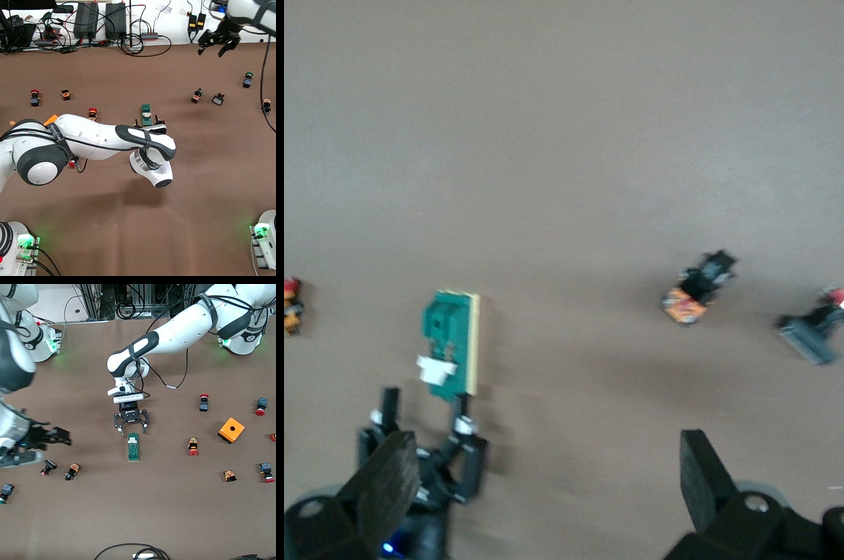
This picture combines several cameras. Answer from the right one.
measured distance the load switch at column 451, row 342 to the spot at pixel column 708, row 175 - 0.31 metres
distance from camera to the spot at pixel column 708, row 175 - 0.42 metres
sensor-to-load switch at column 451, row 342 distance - 0.48 metres
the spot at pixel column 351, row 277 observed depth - 0.57 metres
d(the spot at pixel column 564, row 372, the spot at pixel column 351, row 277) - 0.30 metres
